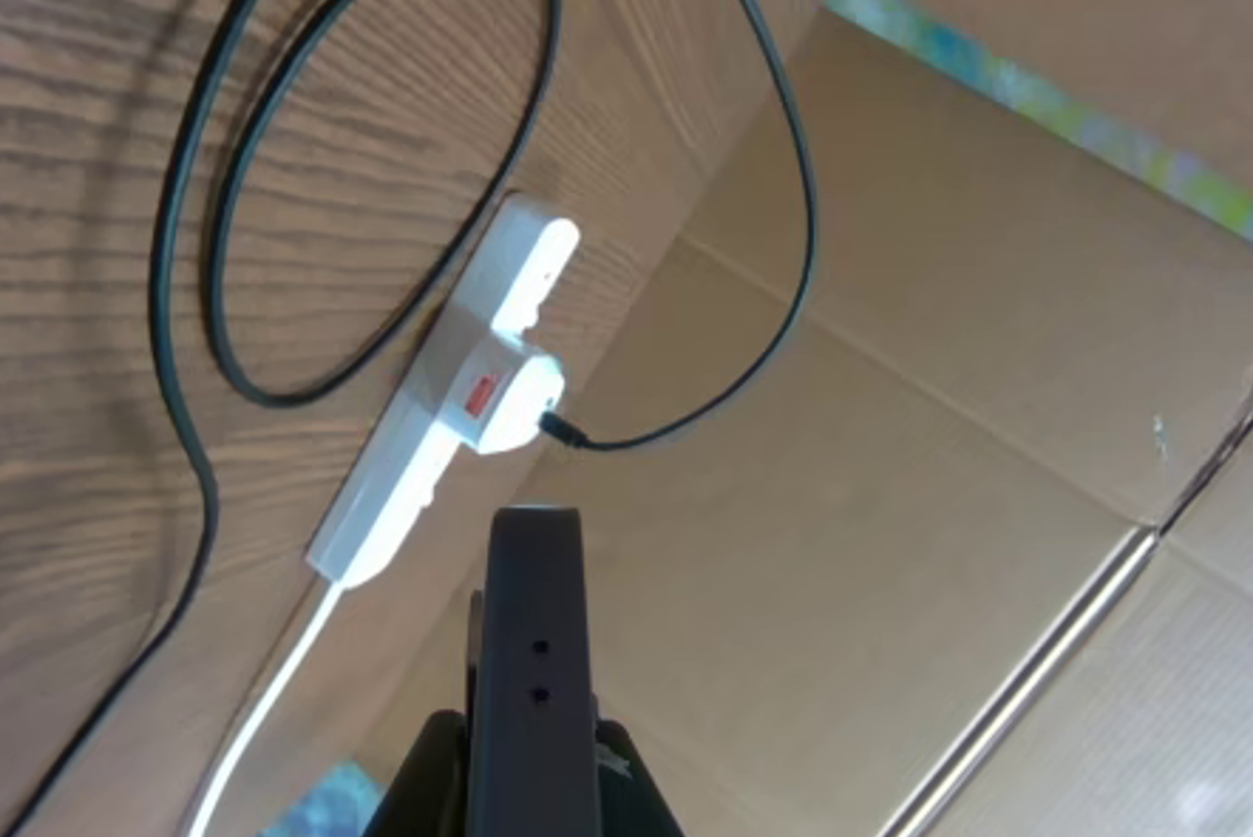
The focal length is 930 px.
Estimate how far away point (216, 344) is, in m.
0.27
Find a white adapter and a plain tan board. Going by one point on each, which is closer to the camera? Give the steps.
White adapter: pixel (477, 390), depth ≈ 40.1 cm
Plain tan board: pixel (1027, 279), depth ≈ 70.3 cm
Compare the depths: 40.1 < 70.3
Closer to the camera: white adapter
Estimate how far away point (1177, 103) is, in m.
0.56
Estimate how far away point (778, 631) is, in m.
0.78
